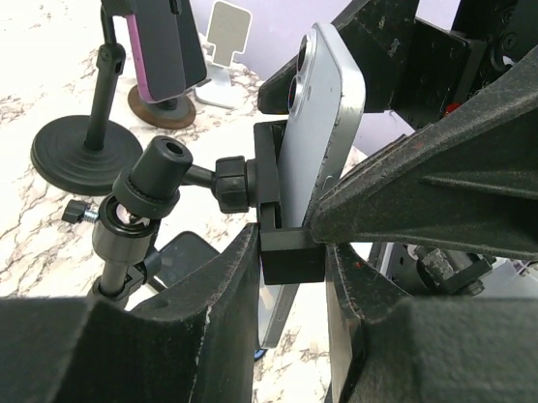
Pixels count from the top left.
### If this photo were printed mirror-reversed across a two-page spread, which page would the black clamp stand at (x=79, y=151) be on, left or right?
Right

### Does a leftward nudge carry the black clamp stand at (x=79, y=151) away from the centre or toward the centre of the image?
Away from the centre

